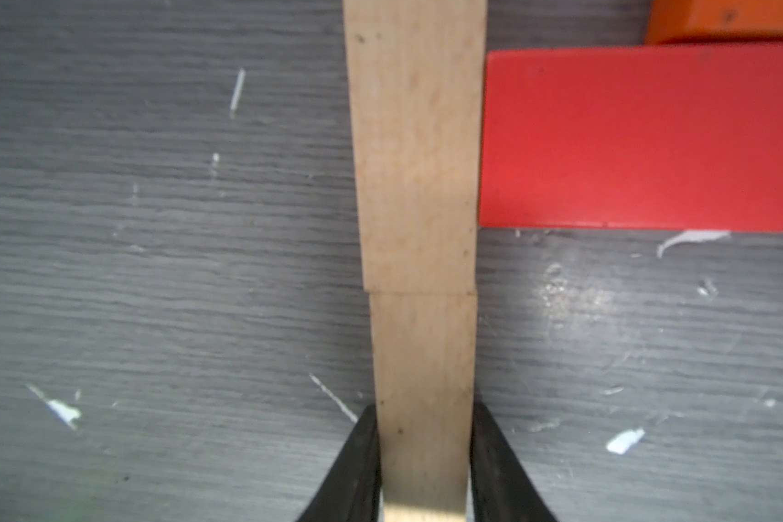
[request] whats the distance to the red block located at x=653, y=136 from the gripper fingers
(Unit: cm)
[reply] It's 9.1 centimetres.
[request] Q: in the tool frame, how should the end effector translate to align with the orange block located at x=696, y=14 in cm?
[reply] Roughly 4.5 centimetres to the right and 9.8 centimetres up.
